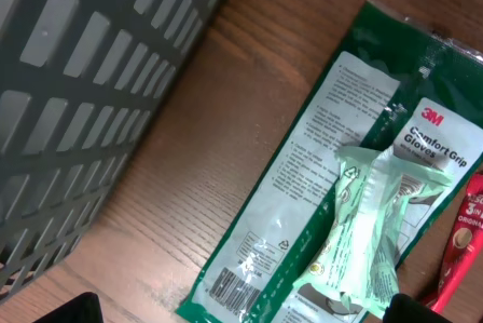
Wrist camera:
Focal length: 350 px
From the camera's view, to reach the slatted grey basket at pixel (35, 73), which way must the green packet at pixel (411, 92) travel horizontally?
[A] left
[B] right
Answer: [A] left
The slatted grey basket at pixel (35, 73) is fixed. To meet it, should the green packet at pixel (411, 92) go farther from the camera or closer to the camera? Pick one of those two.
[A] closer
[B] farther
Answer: [A] closer
